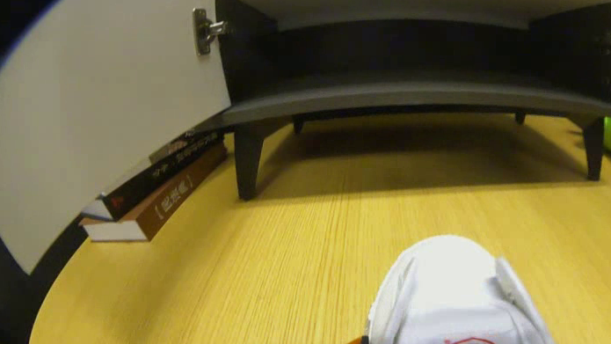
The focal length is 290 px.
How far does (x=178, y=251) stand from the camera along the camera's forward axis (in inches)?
11.71

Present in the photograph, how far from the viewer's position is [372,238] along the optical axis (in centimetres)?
23.6

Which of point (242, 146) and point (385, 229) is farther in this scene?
point (242, 146)

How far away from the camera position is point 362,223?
259mm

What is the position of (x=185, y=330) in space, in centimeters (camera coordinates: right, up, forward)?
(-11.5, -13.9, 19.0)

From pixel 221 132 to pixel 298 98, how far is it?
0.298 meters

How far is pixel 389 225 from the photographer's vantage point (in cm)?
24.5

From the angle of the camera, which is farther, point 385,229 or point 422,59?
point 422,59

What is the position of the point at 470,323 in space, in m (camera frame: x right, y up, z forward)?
(0.074, -0.080, 0.096)

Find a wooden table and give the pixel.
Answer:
(197, 279)

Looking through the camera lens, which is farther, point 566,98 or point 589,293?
point 566,98

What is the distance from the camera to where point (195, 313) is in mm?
206

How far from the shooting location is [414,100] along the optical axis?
23.1 centimetres

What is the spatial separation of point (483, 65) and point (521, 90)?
0.714ft

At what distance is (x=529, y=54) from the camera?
1.114ft

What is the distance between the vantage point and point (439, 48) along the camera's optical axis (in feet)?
1.321

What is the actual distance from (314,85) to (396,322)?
12.01 inches

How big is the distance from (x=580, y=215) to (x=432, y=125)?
0.322 metres
